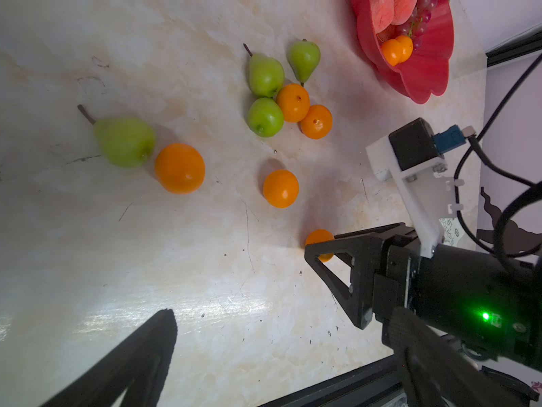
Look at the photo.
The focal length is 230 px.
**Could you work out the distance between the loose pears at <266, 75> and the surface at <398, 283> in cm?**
17.6 centimeters.

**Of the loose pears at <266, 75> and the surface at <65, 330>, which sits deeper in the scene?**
The loose pears at <266, 75>.

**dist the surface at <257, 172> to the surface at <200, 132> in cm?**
6.1 centimeters.

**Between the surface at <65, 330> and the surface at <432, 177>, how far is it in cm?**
26.2 centimeters.

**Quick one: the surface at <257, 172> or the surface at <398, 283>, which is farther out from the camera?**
The surface at <257, 172>.

